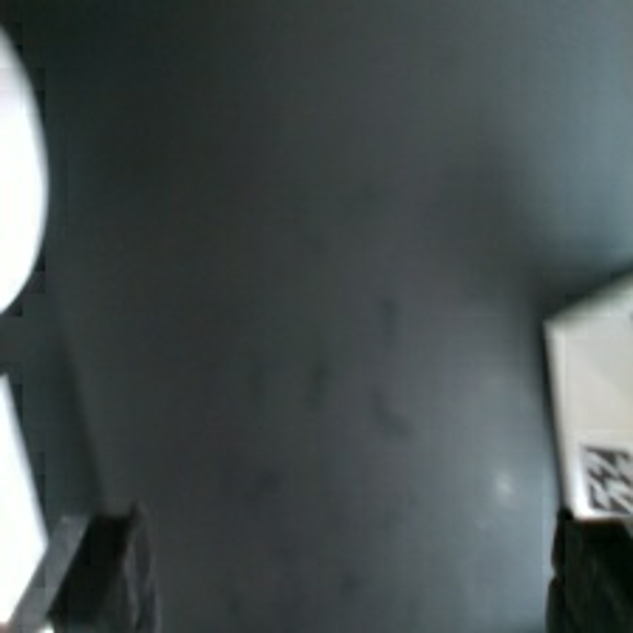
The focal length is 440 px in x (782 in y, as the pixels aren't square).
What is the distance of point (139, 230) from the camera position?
0.205 m

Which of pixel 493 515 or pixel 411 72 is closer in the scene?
pixel 411 72

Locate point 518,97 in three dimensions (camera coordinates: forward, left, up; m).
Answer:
(0.202, -0.089, 0.054)

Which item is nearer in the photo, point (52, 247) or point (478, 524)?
point (52, 247)

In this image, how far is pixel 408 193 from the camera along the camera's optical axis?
0.678 feet

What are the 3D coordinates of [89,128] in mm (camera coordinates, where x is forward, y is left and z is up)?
(198, 103, 46)

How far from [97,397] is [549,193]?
22.1 centimetres

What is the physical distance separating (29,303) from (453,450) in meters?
0.208

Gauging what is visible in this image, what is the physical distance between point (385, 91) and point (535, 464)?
131 millimetres

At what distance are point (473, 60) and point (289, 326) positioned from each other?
107 mm

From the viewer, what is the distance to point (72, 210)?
0.203 meters

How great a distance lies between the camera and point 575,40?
0.654ft

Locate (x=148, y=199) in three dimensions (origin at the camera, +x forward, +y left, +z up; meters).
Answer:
(0.204, 0.079, 0.029)

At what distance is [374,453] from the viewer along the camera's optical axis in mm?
225

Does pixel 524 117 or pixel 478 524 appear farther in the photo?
pixel 478 524

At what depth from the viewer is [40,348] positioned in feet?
0.697

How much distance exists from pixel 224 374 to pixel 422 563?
11.7 cm

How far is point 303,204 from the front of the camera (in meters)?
0.206

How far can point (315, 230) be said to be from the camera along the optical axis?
20.8 centimetres

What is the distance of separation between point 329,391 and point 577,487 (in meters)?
0.126

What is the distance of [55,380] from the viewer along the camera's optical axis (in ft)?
0.705
